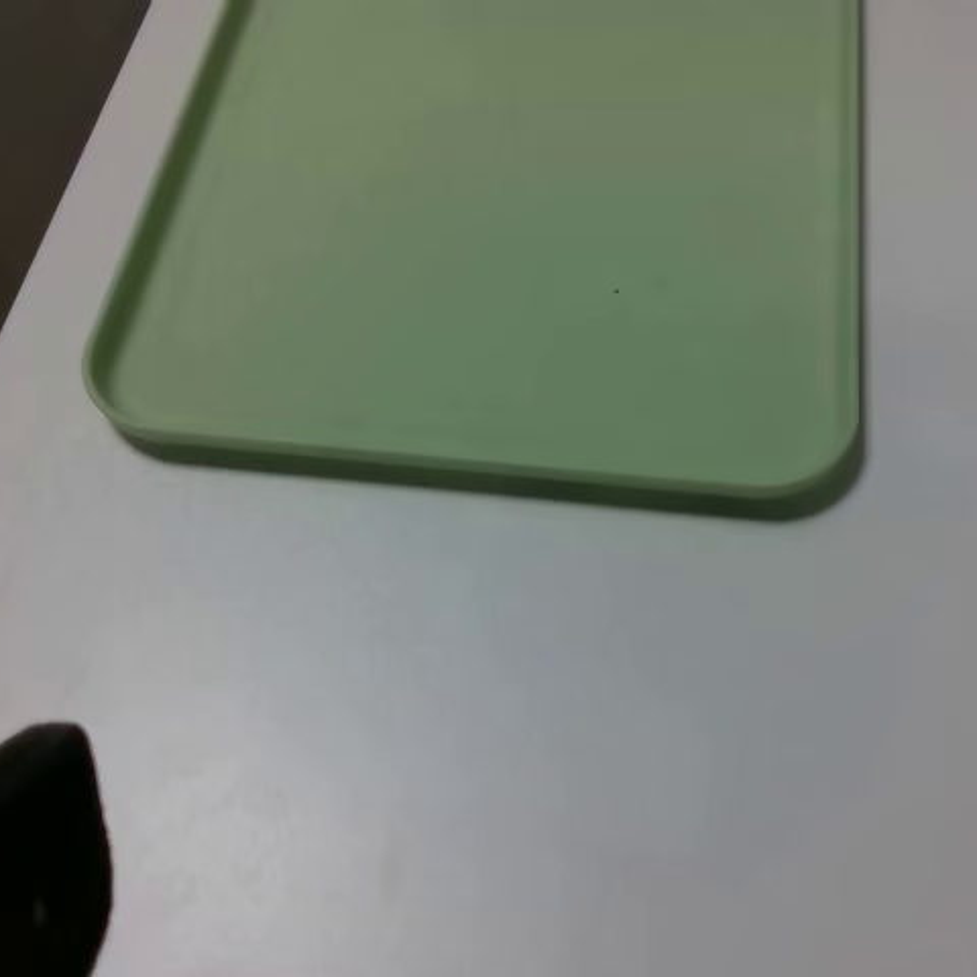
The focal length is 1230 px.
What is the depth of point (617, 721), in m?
0.369
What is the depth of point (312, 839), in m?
0.352
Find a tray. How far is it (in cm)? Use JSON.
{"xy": [513, 265], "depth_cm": 45.8}
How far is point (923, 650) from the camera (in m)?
0.379
